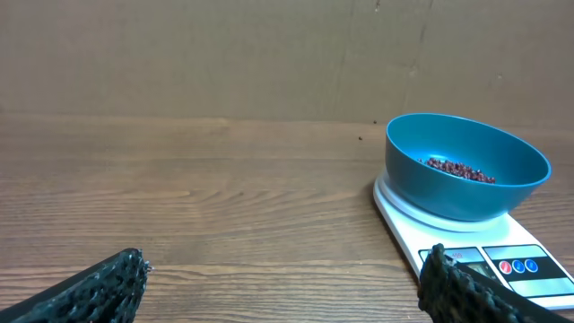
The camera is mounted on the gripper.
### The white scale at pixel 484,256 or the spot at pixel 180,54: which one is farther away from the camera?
spot at pixel 180,54

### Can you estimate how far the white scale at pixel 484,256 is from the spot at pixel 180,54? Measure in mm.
553

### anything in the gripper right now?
No, nothing held

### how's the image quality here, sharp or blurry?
Fairly sharp, evenly lit

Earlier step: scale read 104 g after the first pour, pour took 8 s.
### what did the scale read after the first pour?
It read 104 g after the first pour.

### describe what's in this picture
A blue bowl with some small dark reddish pieces in it sits on a white scale at the right of a wooden surface, with two dark gripper fingers at the bottom edge.

